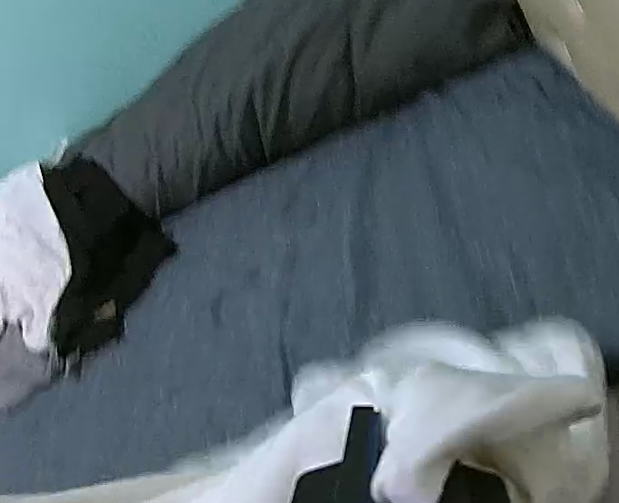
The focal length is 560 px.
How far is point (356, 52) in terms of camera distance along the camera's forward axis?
664 millimetres

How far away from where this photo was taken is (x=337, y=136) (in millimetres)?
781

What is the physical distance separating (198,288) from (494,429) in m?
0.668

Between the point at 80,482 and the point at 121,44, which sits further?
the point at 121,44

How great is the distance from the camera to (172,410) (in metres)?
0.606

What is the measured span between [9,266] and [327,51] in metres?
0.623

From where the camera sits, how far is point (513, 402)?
0.309 feet

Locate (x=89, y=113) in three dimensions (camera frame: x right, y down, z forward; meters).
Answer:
(-0.499, -0.306, 1.161)

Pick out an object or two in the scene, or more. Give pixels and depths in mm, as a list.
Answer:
- dark duvet (290, 86): 707 mm

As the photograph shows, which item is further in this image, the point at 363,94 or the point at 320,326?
the point at 363,94

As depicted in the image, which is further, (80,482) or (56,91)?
(56,91)

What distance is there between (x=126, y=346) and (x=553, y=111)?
0.620m

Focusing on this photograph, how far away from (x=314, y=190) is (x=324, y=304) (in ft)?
0.656

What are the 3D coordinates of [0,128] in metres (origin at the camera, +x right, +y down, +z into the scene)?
(-0.755, -0.299, 1.183)

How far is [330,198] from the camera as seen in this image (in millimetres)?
695

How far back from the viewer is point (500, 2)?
59.2cm

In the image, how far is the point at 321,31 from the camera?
67.8 centimetres

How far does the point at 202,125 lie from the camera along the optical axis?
77.2 centimetres
